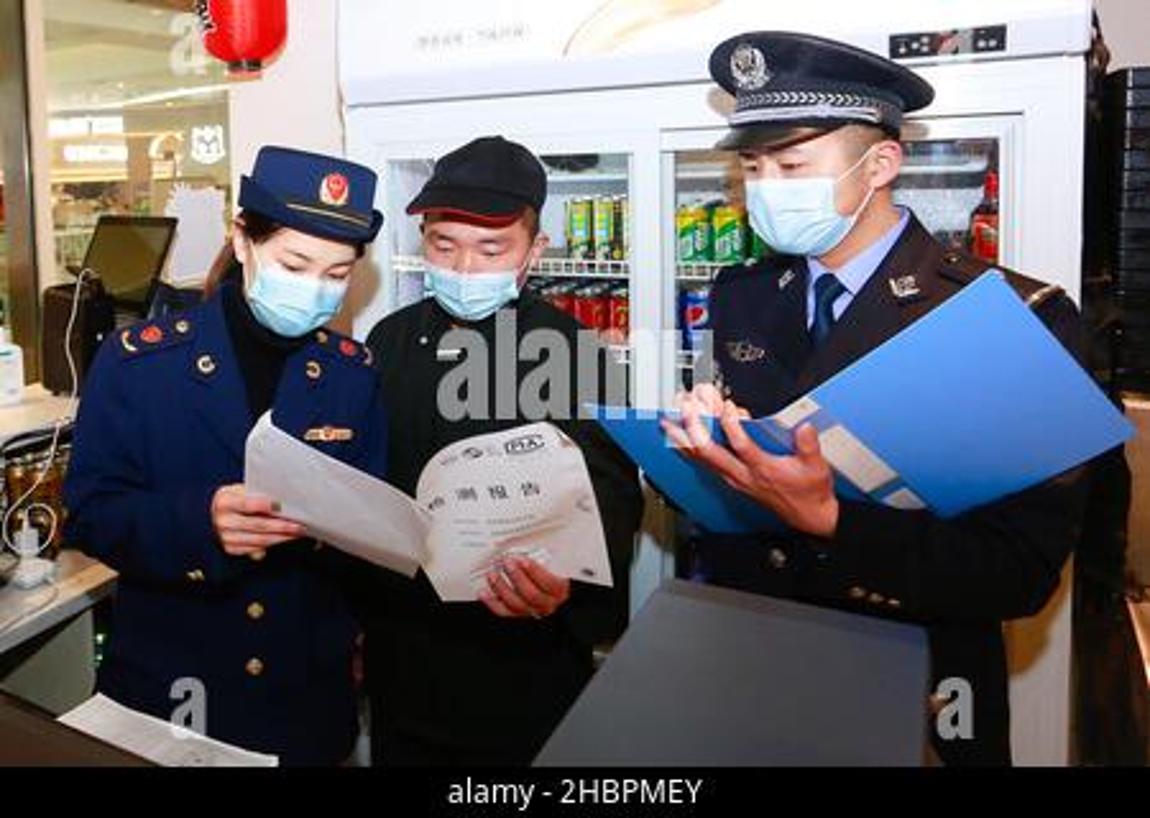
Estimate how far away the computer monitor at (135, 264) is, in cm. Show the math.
Endpoints: (151, 216), (120, 310)
Real size ≈ 30.7 cm
Size in pixels = √((151 - 120)² + (310 - 216)²) = 99 px
Focal length ≈ 940 px
Depth = focal length · real size / size in pixels = 940 · 30.7 / 99 = 291.5 cm
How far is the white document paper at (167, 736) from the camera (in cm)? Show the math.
Endpoints: (86, 699), (275, 767)
Real size ≈ 19.8 cm
Size in pixels = √((275 - 86)² + (767 - 699)²) = 201 px
Depth = focal length · real size / size in pixels = 940 · 19.8 / 201 = 92.6 cm
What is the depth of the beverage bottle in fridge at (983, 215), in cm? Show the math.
Endpoints: (989, 168), (989, 262)
Real size ≈ 20.0 cm
Size in pixels = 262 - 168 = 94 px
Depth = focal length · real size / size in pixels = 940 · 20.0 / 94 = 200.0 cm
